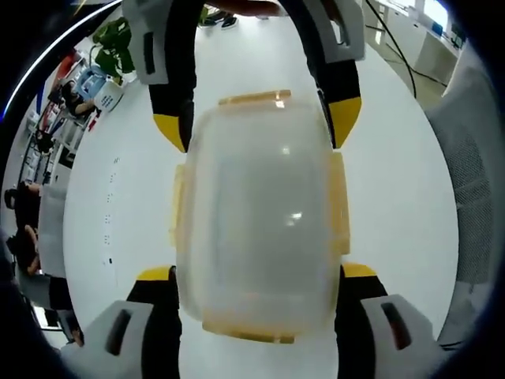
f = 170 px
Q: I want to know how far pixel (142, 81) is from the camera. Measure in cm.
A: Approximately 6.8 cm
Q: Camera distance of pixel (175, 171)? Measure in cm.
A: Approximately 21.0 cm
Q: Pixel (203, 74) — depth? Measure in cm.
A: Approximately 26.7 cm
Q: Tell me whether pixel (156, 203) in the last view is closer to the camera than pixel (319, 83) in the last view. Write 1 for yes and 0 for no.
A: 0
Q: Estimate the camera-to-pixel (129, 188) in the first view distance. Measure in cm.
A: Approximately 22.8 cm
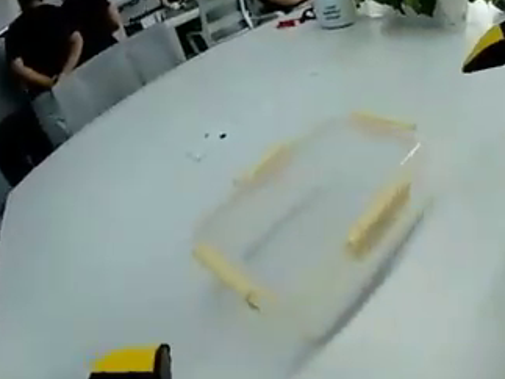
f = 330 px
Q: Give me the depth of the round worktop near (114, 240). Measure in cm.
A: Approximately 40.7 cm
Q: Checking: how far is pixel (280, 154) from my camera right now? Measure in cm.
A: Approximately 28.0 cm
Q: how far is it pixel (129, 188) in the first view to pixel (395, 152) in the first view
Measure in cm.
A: Approximately 40.1 cm
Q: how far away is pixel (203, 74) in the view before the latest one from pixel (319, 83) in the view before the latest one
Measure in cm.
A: Approximately 29.6 cm
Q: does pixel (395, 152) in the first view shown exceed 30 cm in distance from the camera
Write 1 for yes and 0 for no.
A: 0
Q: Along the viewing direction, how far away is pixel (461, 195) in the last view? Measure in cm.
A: Approximately 25.4 cm
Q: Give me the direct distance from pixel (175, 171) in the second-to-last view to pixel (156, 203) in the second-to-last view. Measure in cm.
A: Approximately 5.5 cm
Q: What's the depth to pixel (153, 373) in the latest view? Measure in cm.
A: Approximately 8.9 cm
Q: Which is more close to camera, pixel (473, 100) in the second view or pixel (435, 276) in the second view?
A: Pixel (435, 276) in the second view
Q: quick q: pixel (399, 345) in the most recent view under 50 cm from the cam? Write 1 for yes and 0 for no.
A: 1
